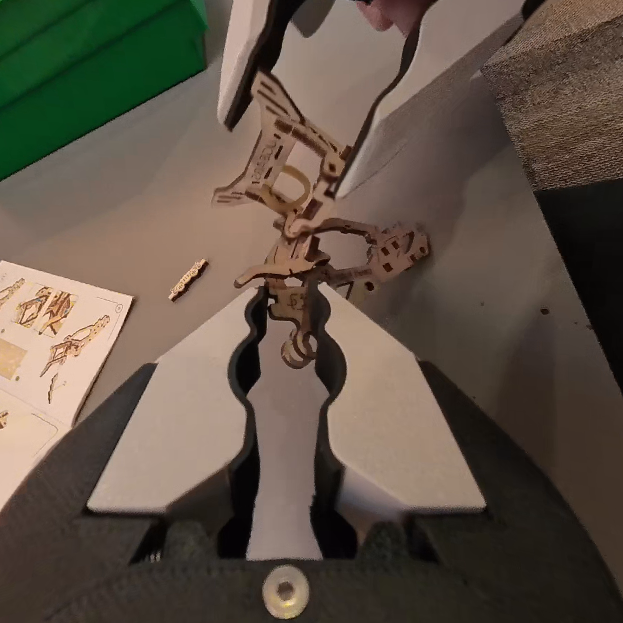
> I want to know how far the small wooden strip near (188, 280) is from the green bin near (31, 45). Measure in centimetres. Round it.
roughly 21 cm
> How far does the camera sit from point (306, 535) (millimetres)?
roughly 158 mm
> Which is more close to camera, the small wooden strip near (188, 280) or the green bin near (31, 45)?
the small wooden strip
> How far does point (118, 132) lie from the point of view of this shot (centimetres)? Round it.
roughly 33 cm
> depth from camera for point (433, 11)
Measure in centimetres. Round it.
roughly 11 cm
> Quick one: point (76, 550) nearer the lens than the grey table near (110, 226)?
yep
